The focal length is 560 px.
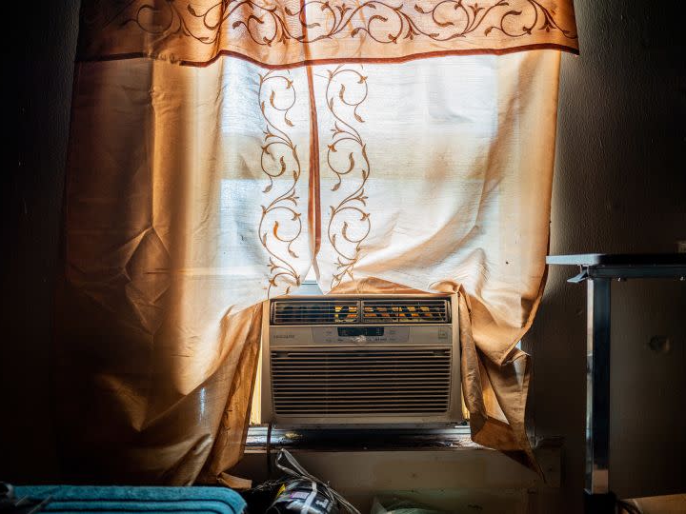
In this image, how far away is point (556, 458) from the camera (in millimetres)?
1430

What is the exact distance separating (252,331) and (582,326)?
2.84 feet

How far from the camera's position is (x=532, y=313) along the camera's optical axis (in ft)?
4.44

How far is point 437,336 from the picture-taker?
4.51 feet

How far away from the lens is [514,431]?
1348 millimetres

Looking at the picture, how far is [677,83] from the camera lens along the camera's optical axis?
57.8 inches

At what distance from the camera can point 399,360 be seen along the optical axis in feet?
4.56

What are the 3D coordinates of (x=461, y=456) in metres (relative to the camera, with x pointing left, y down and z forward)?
(-0.31, 0.52, 1.42)

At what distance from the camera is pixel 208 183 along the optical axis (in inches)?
54.2

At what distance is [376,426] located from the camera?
1420mm

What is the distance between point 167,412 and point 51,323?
1.29 ft

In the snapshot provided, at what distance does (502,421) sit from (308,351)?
0.52 meters

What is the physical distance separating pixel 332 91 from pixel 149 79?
443 mm

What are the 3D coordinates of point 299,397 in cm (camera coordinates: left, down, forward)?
(11, 35, 140)

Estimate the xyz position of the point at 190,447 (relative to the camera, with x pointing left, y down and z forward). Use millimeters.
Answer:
(365, 458, 1350)

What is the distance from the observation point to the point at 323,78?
4.52 ft

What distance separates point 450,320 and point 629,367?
0.52 metres

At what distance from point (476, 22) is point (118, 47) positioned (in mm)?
869
